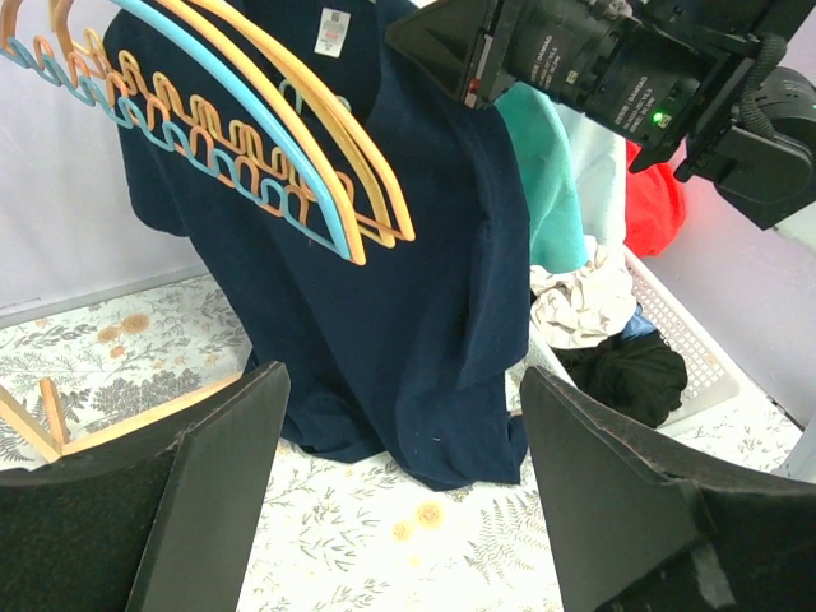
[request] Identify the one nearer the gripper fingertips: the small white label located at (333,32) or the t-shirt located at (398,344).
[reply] small white label
